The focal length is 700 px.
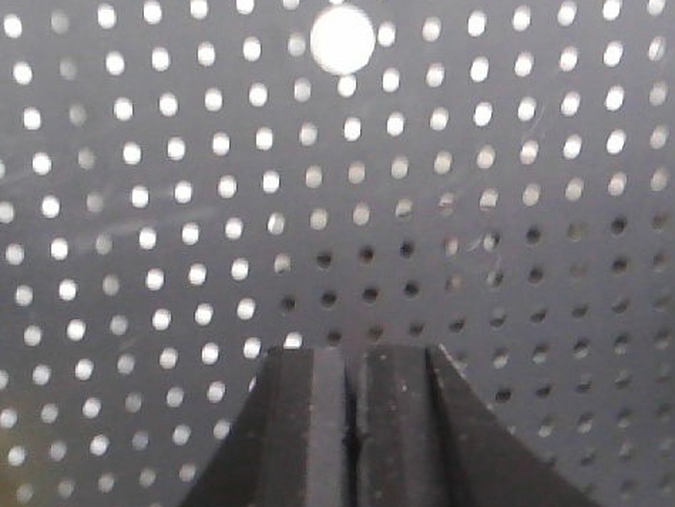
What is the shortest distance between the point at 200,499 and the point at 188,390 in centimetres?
21.3

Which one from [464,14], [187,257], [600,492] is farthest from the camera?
[600,492]

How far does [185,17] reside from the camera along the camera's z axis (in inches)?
9.79

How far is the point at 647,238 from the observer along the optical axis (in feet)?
0.89

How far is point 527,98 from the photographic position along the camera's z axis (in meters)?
0.26

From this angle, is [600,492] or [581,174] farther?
[600,492]

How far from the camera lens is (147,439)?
0.964 feet

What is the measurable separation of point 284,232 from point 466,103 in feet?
0.28

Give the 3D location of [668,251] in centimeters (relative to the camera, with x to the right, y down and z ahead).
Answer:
(12.8, -0.1, 27.4)

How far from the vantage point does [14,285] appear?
274 mm

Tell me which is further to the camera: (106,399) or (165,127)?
(106,399)

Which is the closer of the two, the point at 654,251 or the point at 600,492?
the point at 654,251

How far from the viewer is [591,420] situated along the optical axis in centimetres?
29.3

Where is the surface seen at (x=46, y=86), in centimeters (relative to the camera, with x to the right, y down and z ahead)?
(-10.5, -6.0, 25.5)

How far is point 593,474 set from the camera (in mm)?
299

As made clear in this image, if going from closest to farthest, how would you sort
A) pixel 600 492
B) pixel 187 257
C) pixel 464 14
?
pixel 464 14 < pixel 187 257 < pixel 600 492

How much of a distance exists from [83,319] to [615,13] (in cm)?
22.9

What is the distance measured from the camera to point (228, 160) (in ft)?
0.86

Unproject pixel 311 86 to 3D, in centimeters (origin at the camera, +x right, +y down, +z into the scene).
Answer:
(-1.0, -6.1, 25.5)

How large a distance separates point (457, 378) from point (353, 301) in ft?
0.57

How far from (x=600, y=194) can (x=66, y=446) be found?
0.759ft

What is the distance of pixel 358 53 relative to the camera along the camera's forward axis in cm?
25.2

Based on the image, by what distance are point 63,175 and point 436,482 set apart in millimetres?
218
